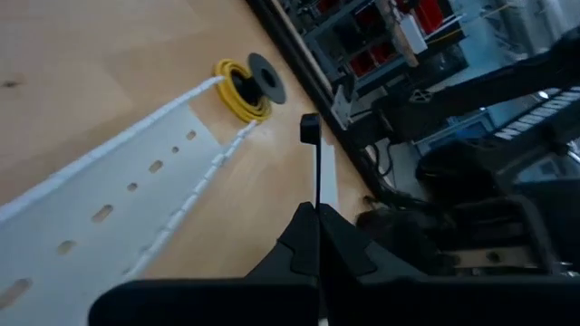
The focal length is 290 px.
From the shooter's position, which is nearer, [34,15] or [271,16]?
[34,15]

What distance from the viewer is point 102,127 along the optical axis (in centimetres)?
18.6

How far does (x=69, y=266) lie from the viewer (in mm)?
142

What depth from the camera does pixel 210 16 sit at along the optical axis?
1.193 ft

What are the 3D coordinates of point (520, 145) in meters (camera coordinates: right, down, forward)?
(0.222, -0.020, 0.281)

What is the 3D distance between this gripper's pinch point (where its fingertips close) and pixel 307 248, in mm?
40

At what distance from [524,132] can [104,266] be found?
0.360m

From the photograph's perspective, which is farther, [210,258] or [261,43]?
[261,43]

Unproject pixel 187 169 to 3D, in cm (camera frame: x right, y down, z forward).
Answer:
(-8.2, 0.3, 22.9)

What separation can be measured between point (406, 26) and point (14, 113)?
125.91 inches

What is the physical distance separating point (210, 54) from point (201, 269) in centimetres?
23.4

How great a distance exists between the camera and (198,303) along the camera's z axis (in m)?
0.036

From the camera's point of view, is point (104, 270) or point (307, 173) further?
point (307, 173)

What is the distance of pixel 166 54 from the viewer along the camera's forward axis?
265mm

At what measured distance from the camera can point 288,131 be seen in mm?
407

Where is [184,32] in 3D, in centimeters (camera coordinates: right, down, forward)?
(-11.2, -13.9, 30.4)

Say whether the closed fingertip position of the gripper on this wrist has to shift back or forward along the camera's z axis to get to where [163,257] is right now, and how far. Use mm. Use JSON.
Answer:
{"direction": "forward", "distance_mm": 74}

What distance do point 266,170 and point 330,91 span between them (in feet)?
1.267

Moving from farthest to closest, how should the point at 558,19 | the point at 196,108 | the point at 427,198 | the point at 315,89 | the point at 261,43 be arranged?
1. the point at 558,19
2. the point at 315,89
3. the point at 261,43
4. the point at 427,198
5. the point at 196,108

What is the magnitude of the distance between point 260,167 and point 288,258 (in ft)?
0.828

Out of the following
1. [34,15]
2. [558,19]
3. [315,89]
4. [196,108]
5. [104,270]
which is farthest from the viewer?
[558,19]

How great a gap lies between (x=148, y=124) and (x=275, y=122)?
0.238 m

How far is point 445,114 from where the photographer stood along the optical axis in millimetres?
474

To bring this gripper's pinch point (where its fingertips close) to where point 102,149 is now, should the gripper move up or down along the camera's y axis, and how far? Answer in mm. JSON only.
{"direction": "up", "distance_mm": 26}

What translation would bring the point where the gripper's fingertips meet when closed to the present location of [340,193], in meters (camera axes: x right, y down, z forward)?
(0.067, 0.025, 0.358)

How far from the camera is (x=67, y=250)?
5.66 inches

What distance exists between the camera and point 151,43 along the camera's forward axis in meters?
0.255
